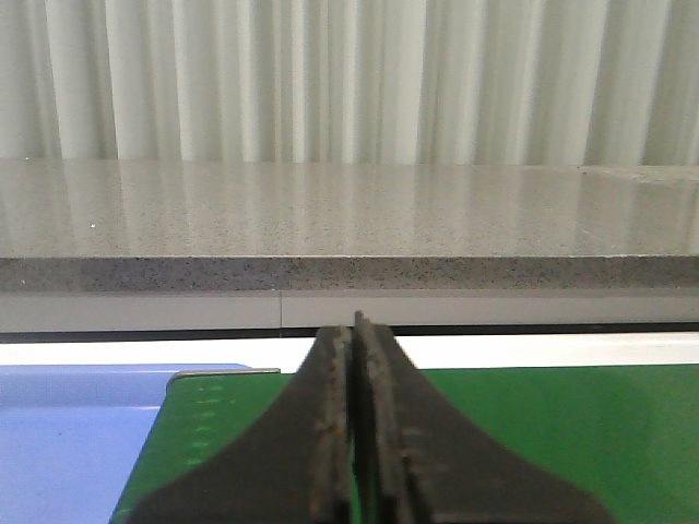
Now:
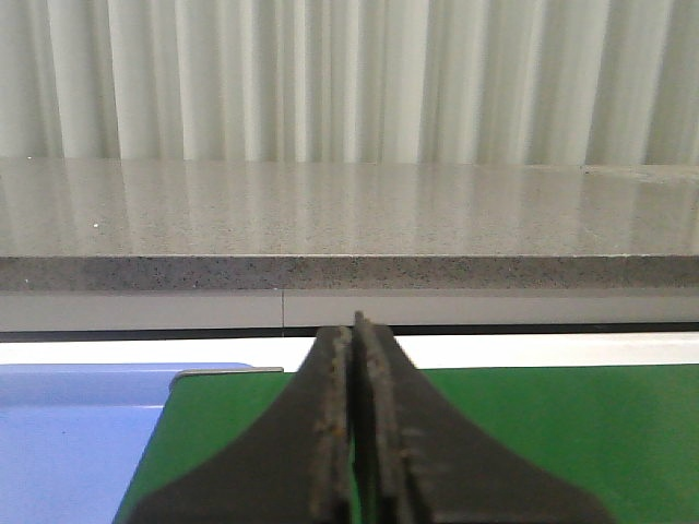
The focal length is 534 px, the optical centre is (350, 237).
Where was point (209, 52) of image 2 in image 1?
[206, 53]
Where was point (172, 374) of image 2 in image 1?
[168, 375]
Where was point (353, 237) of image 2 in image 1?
[350, 238]
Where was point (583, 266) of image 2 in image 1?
[581, 267]
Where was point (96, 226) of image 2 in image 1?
[93, 227]
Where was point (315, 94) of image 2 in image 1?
[312, 95]
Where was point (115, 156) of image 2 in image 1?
[112, 157]
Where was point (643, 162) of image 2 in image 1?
[642, 162]
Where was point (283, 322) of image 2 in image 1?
[281, 323]
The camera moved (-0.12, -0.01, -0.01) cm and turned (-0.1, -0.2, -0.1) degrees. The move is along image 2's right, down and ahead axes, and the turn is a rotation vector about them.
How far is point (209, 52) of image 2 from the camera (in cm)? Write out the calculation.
In image 1: (206, 53)
Lens distortion: small
With the camera's turn undone = (206, 53) rotated by (0.1, 0.2, 0.1) degrees = (208, 52)
Disparity in x = 208 - 209 = -1 px, too small to triangulate
Estimated depth ~ 103.5 cm
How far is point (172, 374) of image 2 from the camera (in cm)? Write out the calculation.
In image 1: (168, 375)
Lens distortion: small
With the camera's turn undone = (168, 375) rotated by (0.1, 0.2, 0.1) degrees = (170, 374)
Disparity in x = 170 - 172 = -2 px, too small to triangulate
Estimated depth ~ 45.9 cm
